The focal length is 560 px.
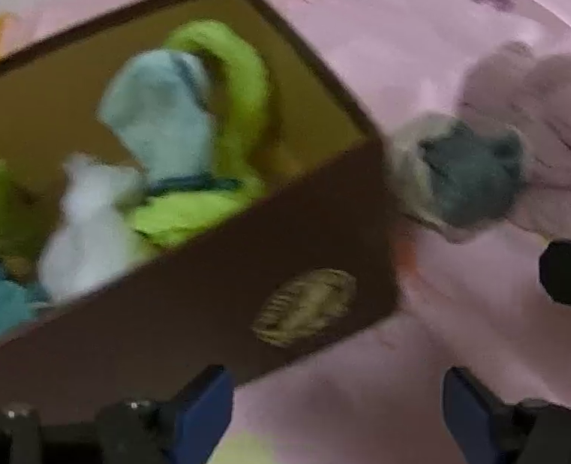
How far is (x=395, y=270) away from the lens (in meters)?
0.241

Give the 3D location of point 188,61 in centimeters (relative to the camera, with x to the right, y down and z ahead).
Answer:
(-4.7, -8.0, 25.3)

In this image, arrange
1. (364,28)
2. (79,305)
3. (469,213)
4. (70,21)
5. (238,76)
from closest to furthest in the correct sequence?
(79,305) → (469,213) → (238,76) → (364,28) → (70,21)

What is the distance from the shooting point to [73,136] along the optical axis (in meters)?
0.353

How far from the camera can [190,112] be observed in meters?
0.252

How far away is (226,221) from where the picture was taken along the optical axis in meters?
0.175

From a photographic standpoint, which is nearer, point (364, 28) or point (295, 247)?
point (295, 247)

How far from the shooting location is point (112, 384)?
0.669 ft

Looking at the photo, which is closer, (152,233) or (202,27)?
(152,233)

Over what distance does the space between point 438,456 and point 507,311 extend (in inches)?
3.15

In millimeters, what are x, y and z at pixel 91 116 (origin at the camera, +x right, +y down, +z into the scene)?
(-129, -76, 349)

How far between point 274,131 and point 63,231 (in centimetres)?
14.3

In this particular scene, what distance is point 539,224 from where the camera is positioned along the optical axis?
262mm

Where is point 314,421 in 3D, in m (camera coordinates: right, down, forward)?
(0.011, 0.084, 0.237)

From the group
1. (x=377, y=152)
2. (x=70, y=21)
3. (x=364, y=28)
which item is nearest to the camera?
(x=377, y=152)

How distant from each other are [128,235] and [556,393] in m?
0.222

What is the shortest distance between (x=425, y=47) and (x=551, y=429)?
39.0cm

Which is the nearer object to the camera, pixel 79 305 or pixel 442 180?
pixel 79 305

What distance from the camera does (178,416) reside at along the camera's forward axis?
0.106 metres

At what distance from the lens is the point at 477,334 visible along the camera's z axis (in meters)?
0.246

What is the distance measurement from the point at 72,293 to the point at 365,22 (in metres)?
0.344

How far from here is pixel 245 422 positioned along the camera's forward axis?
9.54 inches

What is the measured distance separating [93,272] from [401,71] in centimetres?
26.5
